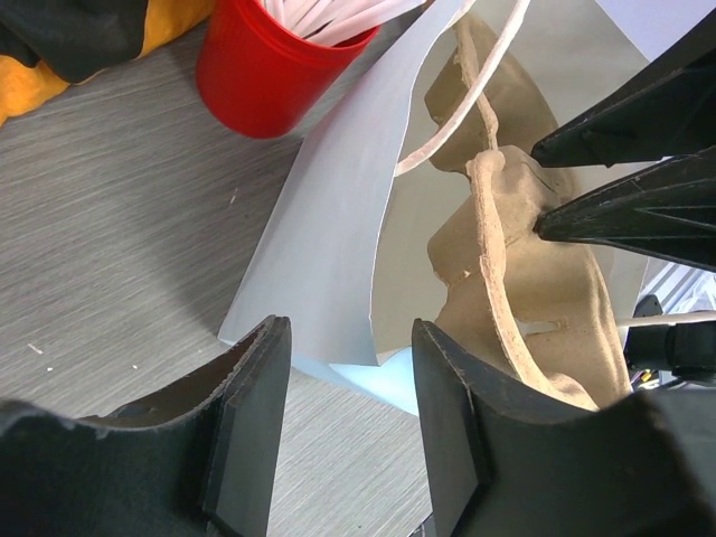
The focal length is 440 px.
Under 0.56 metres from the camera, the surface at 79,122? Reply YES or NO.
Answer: YES
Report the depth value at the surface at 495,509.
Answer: 0.068 metres
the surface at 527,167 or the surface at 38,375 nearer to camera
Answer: the surface at 527,167
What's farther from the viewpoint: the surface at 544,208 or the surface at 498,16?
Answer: the surface at 498,16
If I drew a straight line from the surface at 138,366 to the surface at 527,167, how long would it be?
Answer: 0.316 metres
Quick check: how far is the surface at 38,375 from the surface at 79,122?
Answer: 0.195 metres
